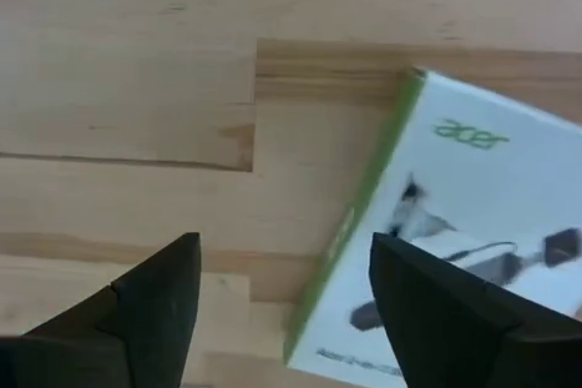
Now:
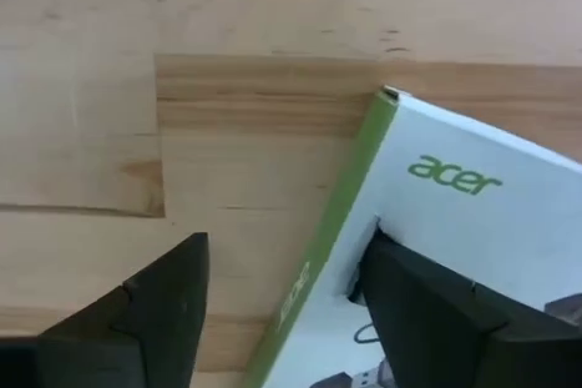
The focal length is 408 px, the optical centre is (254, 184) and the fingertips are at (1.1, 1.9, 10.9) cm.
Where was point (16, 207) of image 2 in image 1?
[134, 162]
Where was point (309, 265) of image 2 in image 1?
[354, 211]
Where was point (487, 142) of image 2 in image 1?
[499, 109]
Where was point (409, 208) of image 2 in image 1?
[434, 162]
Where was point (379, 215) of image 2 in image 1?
[411, 169]
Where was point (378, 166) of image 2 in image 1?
[410, 129]
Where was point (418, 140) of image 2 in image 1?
[442, 107]
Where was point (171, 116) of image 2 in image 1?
[265, 89]
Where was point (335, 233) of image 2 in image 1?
[374, 186]
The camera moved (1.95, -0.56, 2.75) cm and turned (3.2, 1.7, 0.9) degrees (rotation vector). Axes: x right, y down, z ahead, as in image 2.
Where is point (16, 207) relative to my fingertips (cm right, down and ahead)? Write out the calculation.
Same point in image 1: (134, 162)
Lens distortion: small
Without the rotation = (134, 162) rotated by (-3.2, -1.7, -0.9) degrees = (121, 187)
Shift in x = 121 - 16 = 105 px
Pixels from centre = 121 - 254 = -133 px
Depth = (focal length * move right - pixels from centre * move ahead) / shift = (408 * 1.95 - (-133) * 2.75) / 105 = (795.6 - (-365.75)) / 105 = 1161.35 / 105 = 11.1 cm
Right of the camera = (x - centre x) * depth / focal length = (16 - 254) * 11.1 / 408 = -6.5 cm
Down from the camera = (y - centre y) * depth / focal length = (207 - 184) * 11.1 / 408 = 0.6 cm
Offset = (right, down, depth) - fingertips = (-6.5, 0.6, 11.1) - (1.1, 1.9, 10.9) = (-7.6, -1.3, 0.2) cm
Between the fingers? no
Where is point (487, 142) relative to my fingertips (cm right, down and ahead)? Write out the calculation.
Same point in image 1: (499, 109)
Lens distortion: too large to triangulate
Estimated depth ~ 9.0 cm
Right of the camera = (x - centre x) * depth / focal length = (487 - 254) * 9.0 / 408 = 5.1 cm
Down from the camera = (y - centre y) * depth / focal length = (142 - 184) * 9.0 / 408 = -0.9 cm
Offset = (right, down, depth) - fingertips = (5.1, -0.9, 9.0) - (1.1, 1.9, 10.9) = (4.0, -2.8, -1.9) cm
Between the fingers? no
